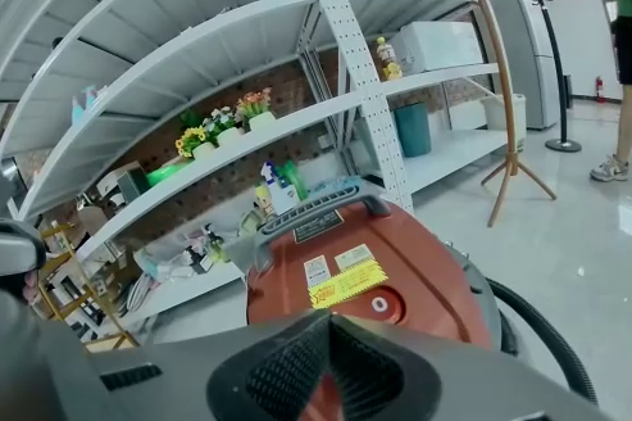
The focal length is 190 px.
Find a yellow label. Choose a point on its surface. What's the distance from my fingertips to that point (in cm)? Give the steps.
Where the fingertips would meet: pixel (323, 310), depth ≈ 10.7 cm
Yellow label: pixel (365, 275), depth ≈ 14.9 cm
Forward = object depth - fingertip depth = 14.9 - 10.7 = 4.2 cm
Right of the fingertips ≈ 3.2 cm
Down from the fingertips ≈ -0.9 cm
Straight-line distance = √(forward² + right² + down²) = √(4.2² + 3.2² + (-0.9)²) = 5.4 cm
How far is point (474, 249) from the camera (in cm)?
59.9
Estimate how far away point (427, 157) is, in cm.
100.4
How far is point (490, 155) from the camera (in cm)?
113.7
